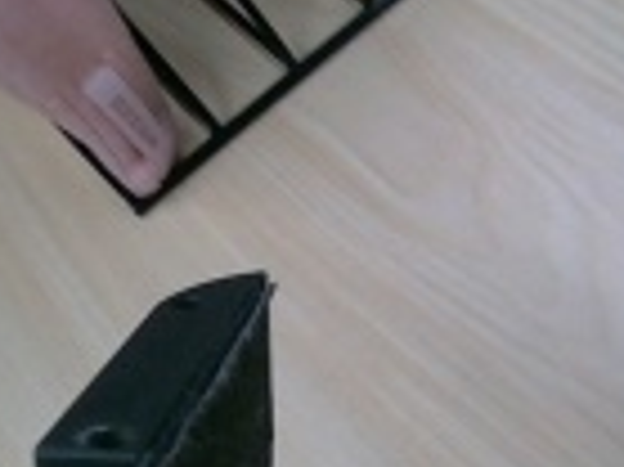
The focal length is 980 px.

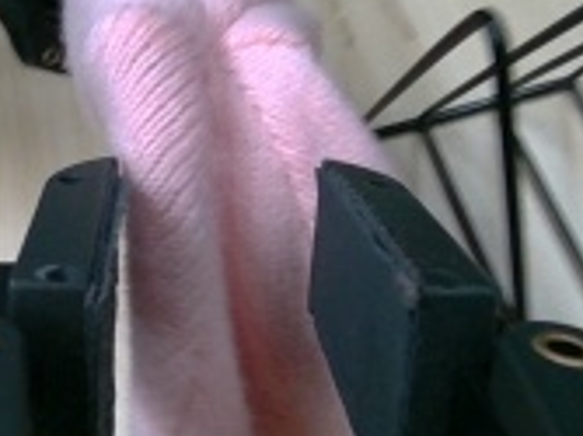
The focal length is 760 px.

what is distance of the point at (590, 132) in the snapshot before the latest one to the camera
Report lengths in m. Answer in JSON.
{"result_m": 0.254}
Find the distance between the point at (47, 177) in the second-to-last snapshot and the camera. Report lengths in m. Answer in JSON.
{"result_m": 0.328}
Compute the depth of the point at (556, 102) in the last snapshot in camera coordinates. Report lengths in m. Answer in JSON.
{"result_m": 0.337}
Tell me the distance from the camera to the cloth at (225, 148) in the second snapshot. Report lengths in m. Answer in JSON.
{"result_m": 0.124}
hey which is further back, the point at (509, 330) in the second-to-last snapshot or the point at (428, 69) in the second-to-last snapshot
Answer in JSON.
{"result": "point at (428, 69) in the second-to-last snapshot"}
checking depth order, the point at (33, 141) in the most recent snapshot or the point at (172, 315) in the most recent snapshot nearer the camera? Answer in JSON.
{"result": "point at (172, 315) in the most recent snapshot"}
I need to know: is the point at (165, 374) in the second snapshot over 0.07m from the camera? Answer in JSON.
{"result": true}
